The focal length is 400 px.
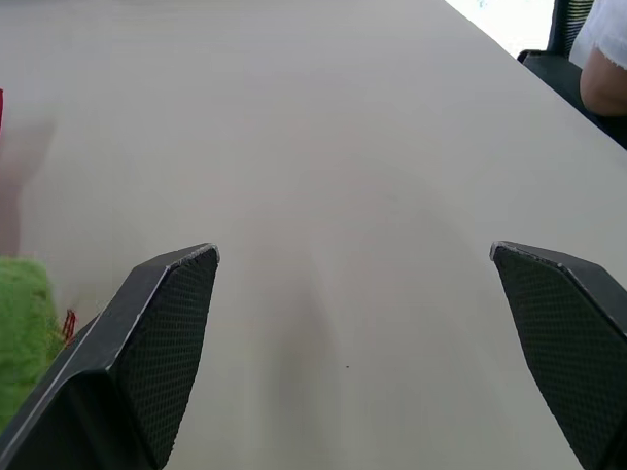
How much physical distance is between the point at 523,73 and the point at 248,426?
1.021 ft

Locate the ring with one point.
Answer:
[11, 327]

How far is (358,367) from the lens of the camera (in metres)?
0.14

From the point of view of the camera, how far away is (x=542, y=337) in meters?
0.08

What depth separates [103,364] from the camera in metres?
0.06

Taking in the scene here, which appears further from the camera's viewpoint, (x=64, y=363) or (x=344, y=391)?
(x=344, y=391)

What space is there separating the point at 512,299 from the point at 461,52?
0.29 m

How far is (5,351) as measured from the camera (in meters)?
0.11

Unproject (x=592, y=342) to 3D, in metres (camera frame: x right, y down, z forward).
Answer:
(0.046, 0.018, 0.065)

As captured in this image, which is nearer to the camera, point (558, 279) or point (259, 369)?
point (558, 279)

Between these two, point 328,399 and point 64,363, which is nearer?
point 64,363

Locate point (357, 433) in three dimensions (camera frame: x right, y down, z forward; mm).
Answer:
(14, 62, 125)

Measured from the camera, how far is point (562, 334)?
0.07 m

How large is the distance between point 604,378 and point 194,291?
76mm

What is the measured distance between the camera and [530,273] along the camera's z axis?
8.5cm

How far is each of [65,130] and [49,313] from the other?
0.512 ft

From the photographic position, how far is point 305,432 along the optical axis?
0.12m

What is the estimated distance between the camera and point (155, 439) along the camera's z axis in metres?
0.07
